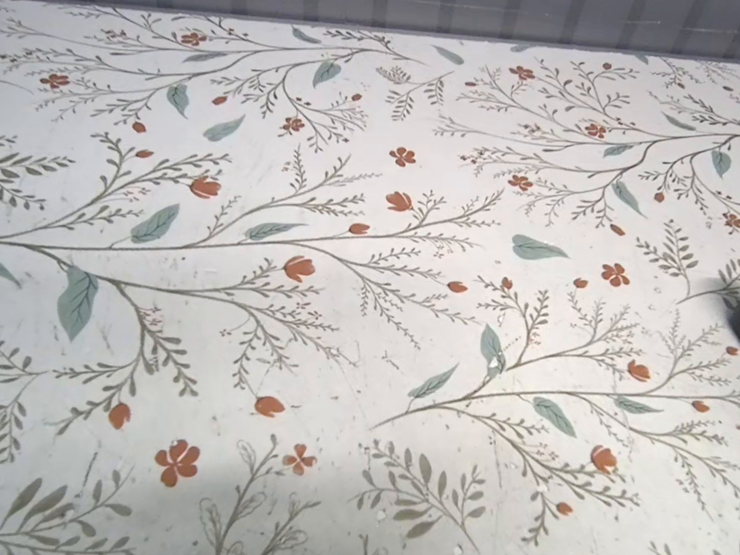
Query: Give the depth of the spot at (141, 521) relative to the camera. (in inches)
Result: 8.0 inches, roughly.
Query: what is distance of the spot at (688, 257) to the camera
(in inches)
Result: Close to 12.5 inches.
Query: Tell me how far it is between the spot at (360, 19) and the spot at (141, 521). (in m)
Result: approx 0.414 metres
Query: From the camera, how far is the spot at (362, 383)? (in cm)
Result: Maybe 24.6 centimetres.
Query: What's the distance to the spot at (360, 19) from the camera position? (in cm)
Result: It's 49.5 centimetres away.
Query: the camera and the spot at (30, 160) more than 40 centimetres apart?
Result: No.
